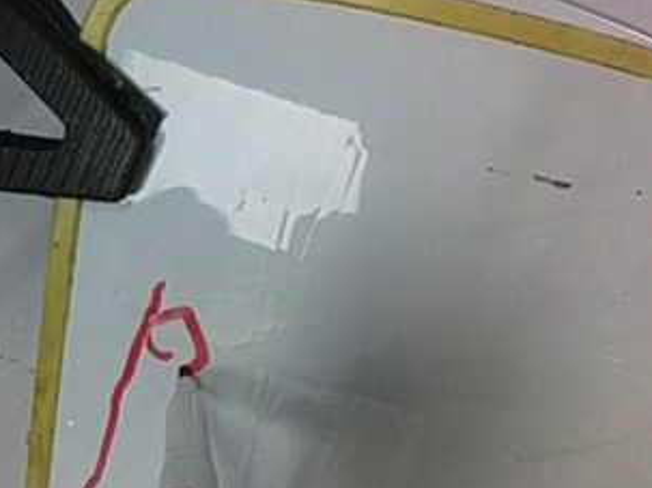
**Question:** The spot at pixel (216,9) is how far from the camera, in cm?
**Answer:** 13.3 cm

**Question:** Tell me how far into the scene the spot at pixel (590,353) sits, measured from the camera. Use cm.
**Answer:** 14.0 cm

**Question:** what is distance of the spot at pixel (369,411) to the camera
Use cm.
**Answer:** 14.9 cm

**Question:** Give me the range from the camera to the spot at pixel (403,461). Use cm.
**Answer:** 15.0 cm

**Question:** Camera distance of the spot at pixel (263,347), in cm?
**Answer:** 14.8 cm

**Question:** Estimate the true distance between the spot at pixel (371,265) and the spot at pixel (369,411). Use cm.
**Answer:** 3.1 cm

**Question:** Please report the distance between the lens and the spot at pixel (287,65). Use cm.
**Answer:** 13.4 cm

